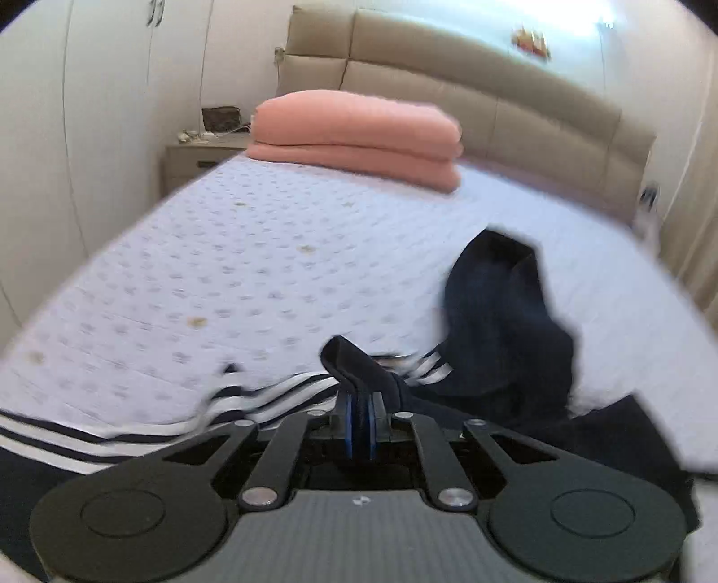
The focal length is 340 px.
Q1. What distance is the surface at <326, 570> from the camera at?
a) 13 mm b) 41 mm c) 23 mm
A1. b

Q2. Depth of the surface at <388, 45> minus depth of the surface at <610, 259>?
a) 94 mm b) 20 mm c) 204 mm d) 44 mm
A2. c

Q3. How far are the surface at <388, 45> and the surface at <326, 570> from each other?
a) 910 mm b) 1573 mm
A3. b

